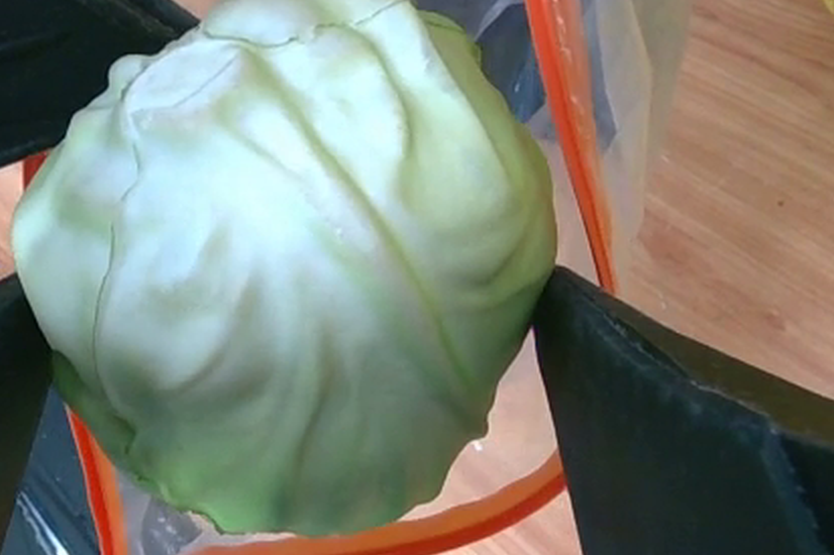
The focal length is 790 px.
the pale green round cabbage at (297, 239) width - 3.2 inches
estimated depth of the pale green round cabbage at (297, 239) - 4.1 inches
